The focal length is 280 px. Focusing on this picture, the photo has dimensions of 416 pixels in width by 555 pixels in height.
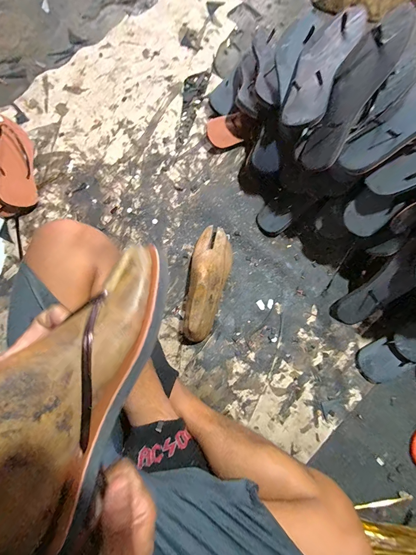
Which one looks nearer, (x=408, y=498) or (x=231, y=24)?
(x=408, y=498)

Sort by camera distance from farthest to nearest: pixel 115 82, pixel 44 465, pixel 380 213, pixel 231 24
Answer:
pixel 231 24, pixel 115 82, pixel 380 213, pixel 44 465

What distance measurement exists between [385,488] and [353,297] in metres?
0.35

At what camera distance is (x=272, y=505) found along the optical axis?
1.226 feet

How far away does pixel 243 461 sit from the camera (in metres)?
0.42

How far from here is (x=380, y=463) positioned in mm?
513

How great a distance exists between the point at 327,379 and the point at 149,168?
2.021 feet

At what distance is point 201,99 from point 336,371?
29.14 inches

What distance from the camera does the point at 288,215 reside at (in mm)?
597

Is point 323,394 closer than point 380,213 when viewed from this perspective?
No

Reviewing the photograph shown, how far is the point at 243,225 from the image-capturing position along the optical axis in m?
0.63

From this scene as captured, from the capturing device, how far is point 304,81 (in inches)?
19.44

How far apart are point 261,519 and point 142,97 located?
35.20 inches

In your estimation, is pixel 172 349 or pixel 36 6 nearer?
pixel 172 349

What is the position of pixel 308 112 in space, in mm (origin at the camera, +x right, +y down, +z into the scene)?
(173, -284, 473)

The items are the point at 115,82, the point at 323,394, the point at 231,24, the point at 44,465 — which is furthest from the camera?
the point at 231,24

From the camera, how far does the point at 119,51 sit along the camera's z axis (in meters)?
0.76

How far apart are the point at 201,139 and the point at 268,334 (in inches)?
19.61

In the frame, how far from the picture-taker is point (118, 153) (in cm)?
67.3

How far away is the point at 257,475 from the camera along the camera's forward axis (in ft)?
1.33

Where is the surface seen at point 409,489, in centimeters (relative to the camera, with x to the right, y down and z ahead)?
(36.5, 38.4, 49.9)

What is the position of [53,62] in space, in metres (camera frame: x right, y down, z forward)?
(-0.418, -0.580, 0.743)

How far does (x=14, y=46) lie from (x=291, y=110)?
0.80 meters
